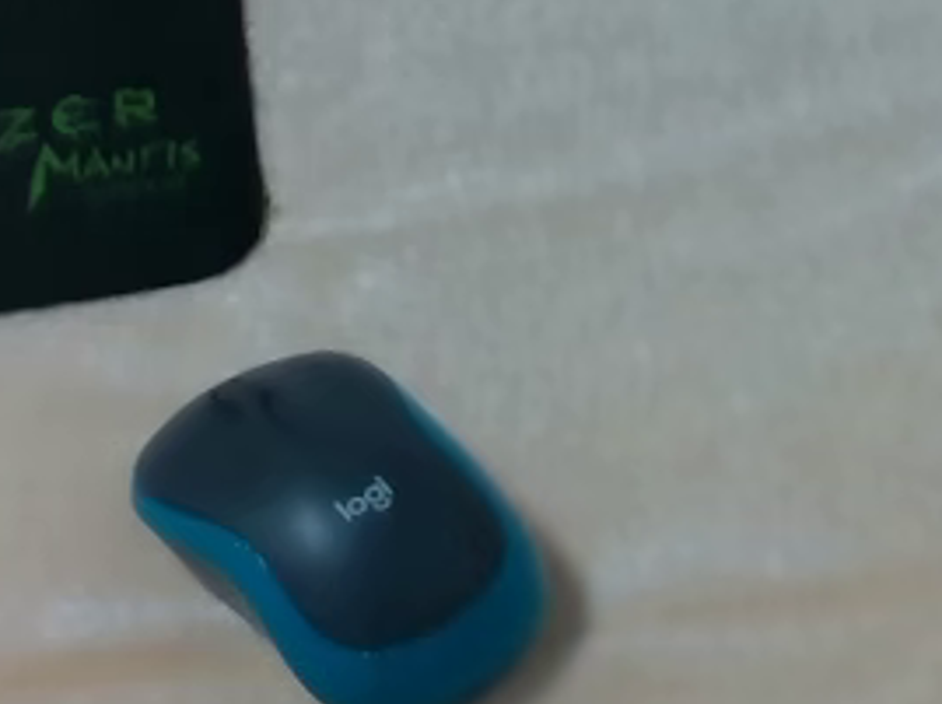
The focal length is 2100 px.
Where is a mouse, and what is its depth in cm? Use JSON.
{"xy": [337, 530], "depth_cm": 39.5}
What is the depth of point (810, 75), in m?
0.531
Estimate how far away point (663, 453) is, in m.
0.449
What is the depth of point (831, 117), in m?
0.519
